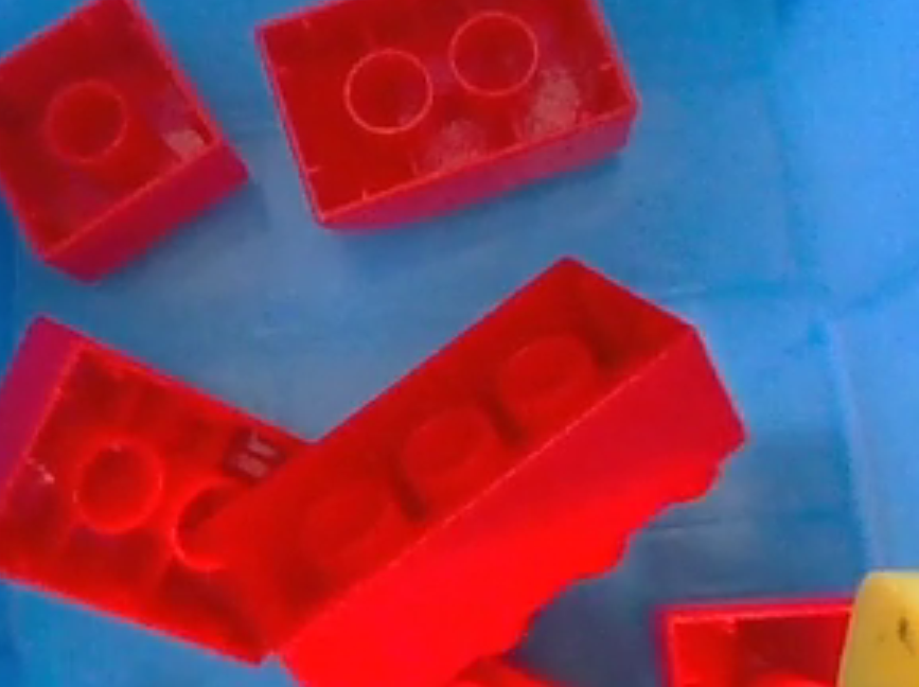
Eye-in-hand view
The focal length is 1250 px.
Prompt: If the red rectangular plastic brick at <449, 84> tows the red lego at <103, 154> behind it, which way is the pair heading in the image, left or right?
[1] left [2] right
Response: [2]

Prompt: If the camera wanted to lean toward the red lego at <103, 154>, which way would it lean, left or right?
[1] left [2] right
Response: [1]

